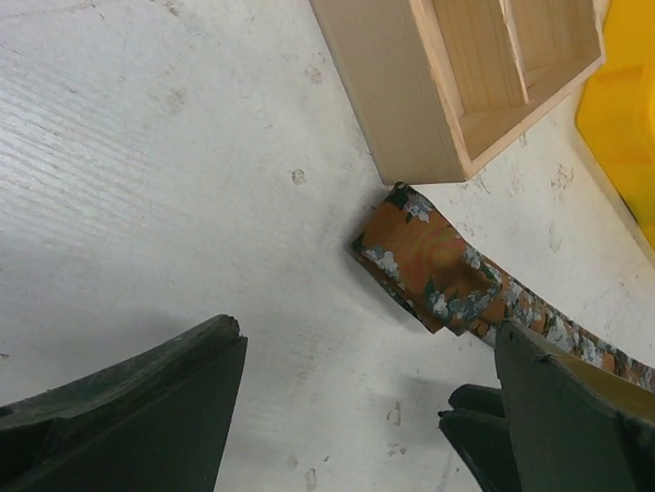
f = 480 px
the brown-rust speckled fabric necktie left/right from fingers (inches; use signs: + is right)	+1.5
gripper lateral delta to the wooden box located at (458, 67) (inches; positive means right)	+1.8
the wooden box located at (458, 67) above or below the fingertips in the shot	above
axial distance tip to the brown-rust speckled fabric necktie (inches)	2.4
